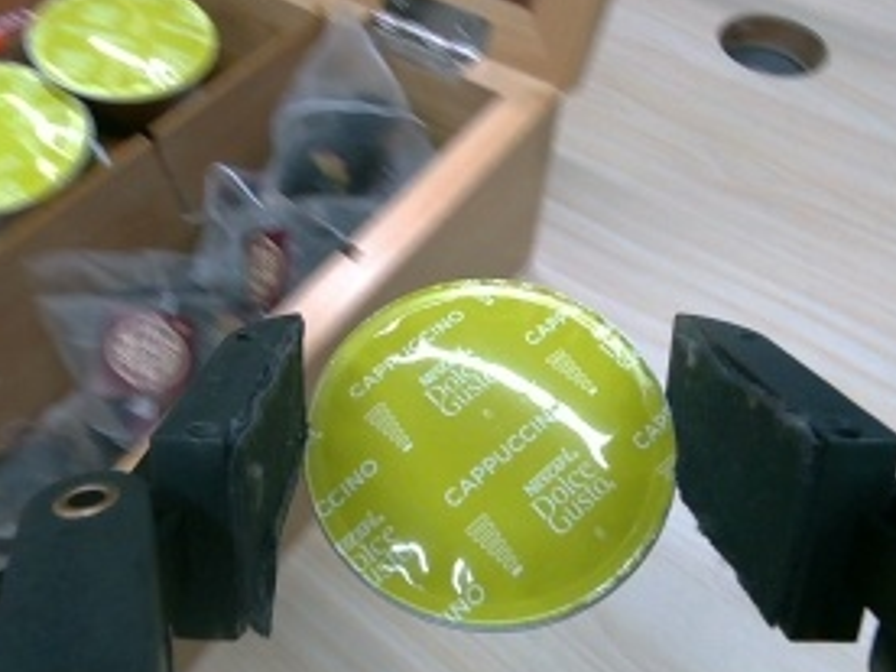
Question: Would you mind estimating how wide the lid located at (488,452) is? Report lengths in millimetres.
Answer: roughly 49 millimetres

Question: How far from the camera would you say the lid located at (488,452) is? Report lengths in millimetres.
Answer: roughly 93 millimetres

